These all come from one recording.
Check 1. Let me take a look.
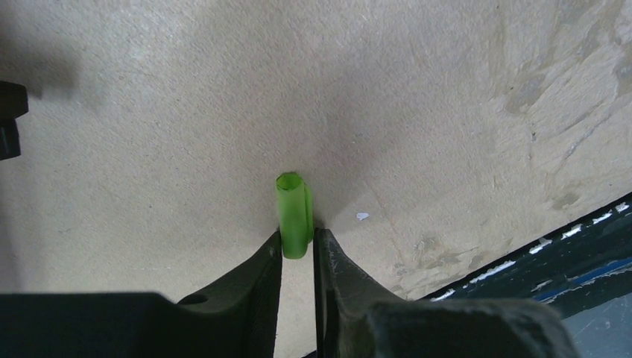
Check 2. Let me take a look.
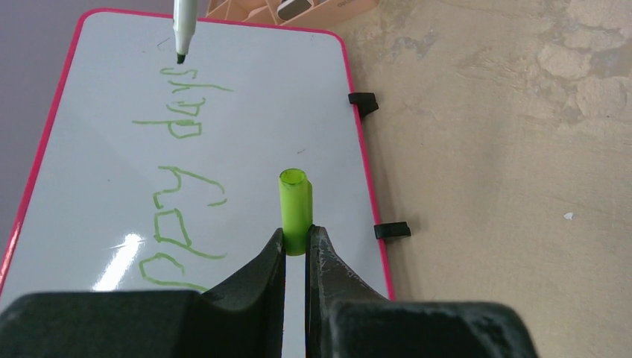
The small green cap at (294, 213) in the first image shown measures 0.6 inches across.
